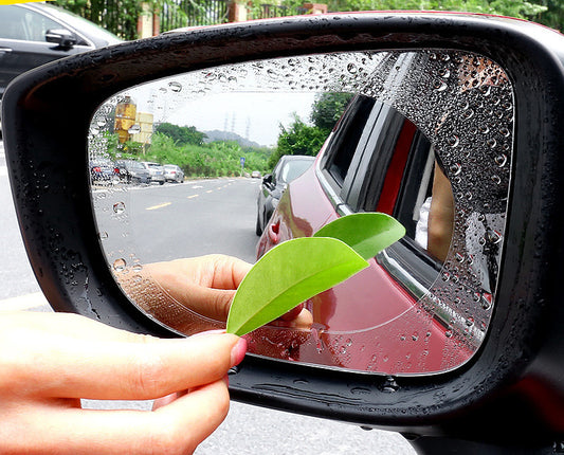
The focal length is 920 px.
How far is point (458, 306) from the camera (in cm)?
36.9
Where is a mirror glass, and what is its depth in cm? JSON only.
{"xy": [269, 196], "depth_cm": 38.5}
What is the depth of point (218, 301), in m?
0.40
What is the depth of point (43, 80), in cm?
38.9
